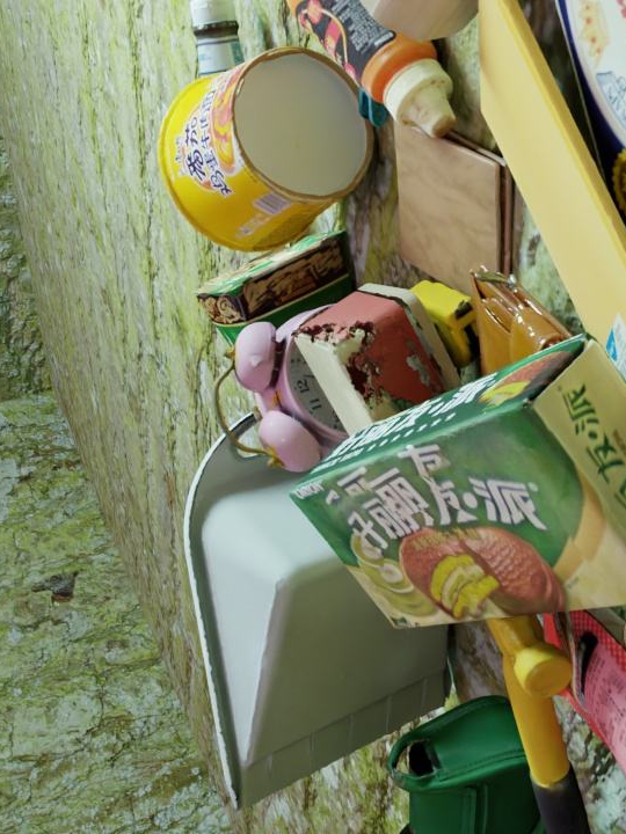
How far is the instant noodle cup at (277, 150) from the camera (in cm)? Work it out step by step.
Opposite edges: (169, 193), (364, 117)
Real span ≈ 15.1 cm
Span in the image = √((364 - 169)² + (193 - 117)²) = 209 px
Focal length ≈ 1060 px
Distance = focal length × real span / span in the image = 1060 × 15.1 / 209 = 76.6 cm
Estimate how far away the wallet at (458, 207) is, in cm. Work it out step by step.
Opposite edges: (456, 138), (465, 294)
Real span ≈ 9.8 cm
Span in the image = √((465 - 456)² + (294 - 138)²) = 156 px
Distance = focal length × real span / span in the image = 1060 × 9.8 / 156 = 66.6 cm
